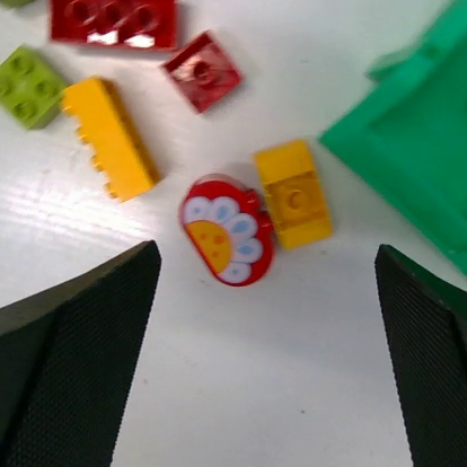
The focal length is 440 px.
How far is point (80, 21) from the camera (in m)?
0.221
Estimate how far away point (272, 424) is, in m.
0.298
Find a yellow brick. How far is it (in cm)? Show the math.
Position in the image: (93, 99)
Endpoints: (80, 81), (138, 195)
Span in the image = √((138 − 80)² + (195 − 81)²) = 128 px
Real span ≈ 6.3 cm
Distance from the camera = focal length × real span / span in the image = 440 × 6.3 / 128 = 21.7 cm
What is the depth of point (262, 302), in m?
0.281
